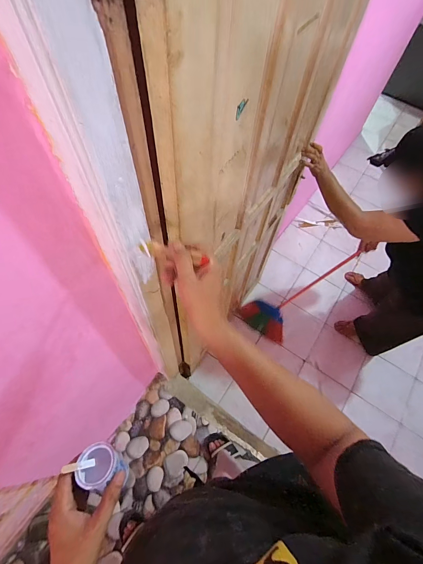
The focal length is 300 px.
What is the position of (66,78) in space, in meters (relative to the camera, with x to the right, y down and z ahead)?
(-0.124, -0.174, 0.255)

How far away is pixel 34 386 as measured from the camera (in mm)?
599

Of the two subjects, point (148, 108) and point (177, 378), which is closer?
point (148, 108)

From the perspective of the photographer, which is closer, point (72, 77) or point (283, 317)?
point (72, 77)

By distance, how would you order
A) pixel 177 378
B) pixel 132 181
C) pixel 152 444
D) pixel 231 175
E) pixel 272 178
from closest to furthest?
pixel 132 181 < pixel 231 175 < pixel 272 178 < pixel 152 444 < pixel 177 378

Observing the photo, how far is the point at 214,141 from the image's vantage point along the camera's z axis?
0.485 metres

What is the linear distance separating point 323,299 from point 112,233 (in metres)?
1.803

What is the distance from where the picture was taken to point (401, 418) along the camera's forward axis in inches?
67.98

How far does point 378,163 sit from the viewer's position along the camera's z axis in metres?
1.178

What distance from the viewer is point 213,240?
2.401ft

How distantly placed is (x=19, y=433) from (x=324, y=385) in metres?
1.582

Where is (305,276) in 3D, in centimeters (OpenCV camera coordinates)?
(66.1, -3.5, 210.1)

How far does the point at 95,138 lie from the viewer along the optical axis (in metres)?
0.314

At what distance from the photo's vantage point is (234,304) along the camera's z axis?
1744 millimetres

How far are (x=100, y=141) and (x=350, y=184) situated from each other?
2.736 m

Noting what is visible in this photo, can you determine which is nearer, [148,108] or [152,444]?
[148,108]

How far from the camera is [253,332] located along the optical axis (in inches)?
74.49

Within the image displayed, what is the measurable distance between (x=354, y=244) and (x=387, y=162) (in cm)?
109.3

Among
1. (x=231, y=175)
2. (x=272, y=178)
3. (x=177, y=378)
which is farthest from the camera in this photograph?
(x=177, y=378)

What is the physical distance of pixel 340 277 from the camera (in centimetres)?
205.9

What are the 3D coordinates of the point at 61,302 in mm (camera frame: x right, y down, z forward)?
(-263, 37, 525)

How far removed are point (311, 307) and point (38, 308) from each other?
175.4cm
